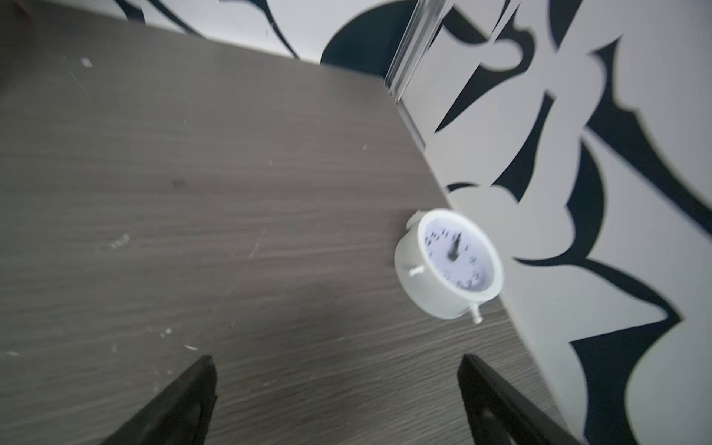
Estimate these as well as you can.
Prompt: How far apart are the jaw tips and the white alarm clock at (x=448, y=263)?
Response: 0.155m

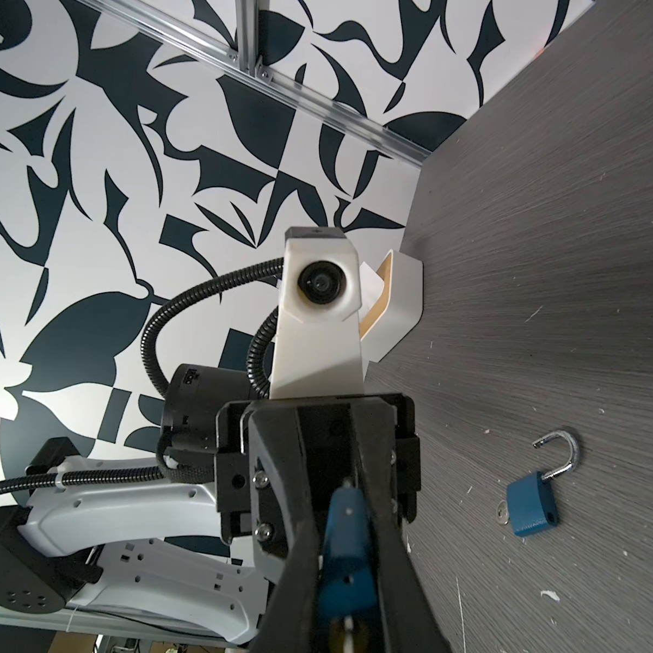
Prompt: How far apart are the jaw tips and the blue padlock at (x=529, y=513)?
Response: 0.240m

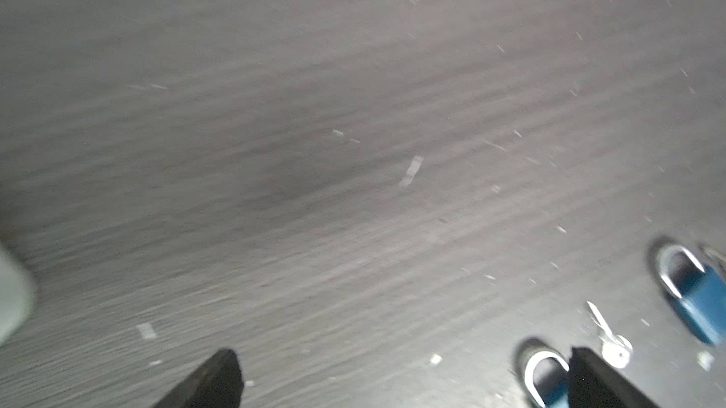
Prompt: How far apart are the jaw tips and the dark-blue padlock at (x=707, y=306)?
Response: 0.249m

